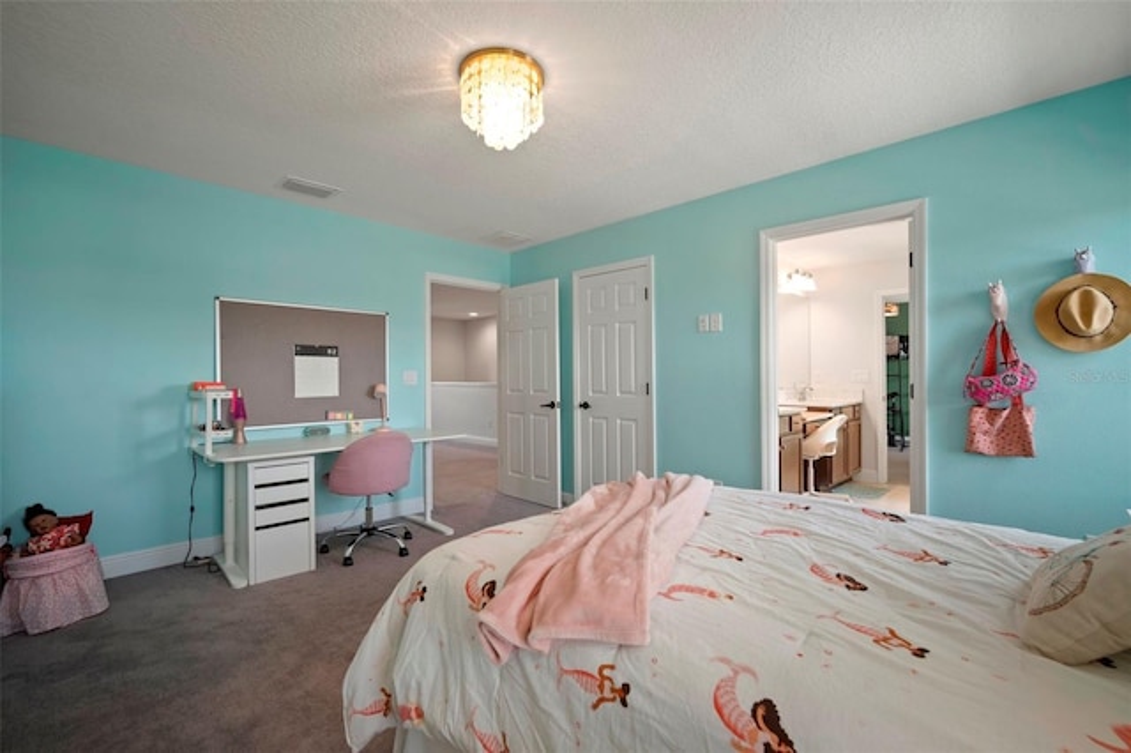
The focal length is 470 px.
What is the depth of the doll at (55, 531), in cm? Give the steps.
Endpoints: (25, 529), (80, 529)
Physical size ~ 28.6 cm
Size in pixels = 80 - 25 = 55 px
Distance from the camera = focal length * physical size / size in pixels = 470 * 28.6 / 55 = 244.4 cm
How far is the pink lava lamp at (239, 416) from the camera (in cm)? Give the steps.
Endpoints: (236, 388), (240, 444)
Physical size ~ 37.5 cm
Size in pixels = sqrt((240 - 236)**2 + (444 - 388)**2) = 56 px
Distance from the camera = focal length * physical size / size in pixels = 470 * 37.5 / 56 = 314.7 cm
